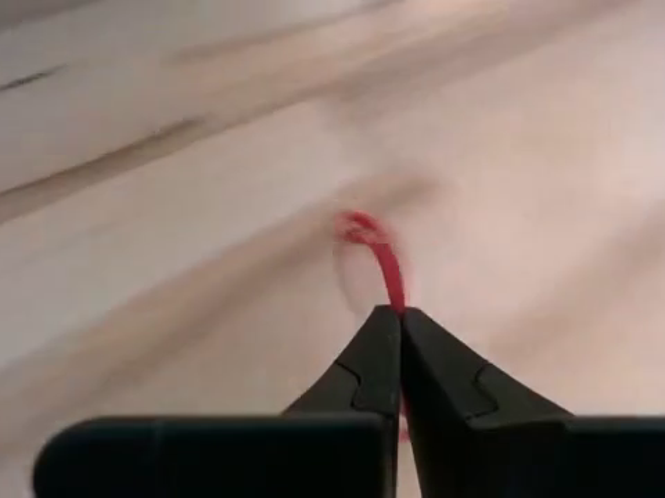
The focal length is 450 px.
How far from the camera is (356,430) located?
0.04 meters

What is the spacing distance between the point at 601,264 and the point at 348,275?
12.3 centimetres

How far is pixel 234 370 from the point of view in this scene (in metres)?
0.16

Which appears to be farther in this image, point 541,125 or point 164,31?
point 541,125

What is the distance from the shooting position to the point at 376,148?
191 millimetres

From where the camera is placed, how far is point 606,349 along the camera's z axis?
0.636 feet

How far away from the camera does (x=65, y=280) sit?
15.6 cm

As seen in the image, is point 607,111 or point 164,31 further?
point 607,111

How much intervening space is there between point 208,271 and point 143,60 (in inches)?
3.44

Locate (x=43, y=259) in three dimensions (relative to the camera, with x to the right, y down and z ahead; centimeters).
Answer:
(-9.7, 0.4, 15.6)

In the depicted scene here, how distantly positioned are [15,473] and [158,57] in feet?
0.50

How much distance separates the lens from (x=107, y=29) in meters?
0.18

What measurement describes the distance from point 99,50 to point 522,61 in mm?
190

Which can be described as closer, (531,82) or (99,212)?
(99,212)

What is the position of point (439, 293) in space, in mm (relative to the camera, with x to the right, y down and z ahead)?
(44, 19, 183)

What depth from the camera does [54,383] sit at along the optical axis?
0.489 ft

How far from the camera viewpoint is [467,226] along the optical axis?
192mm
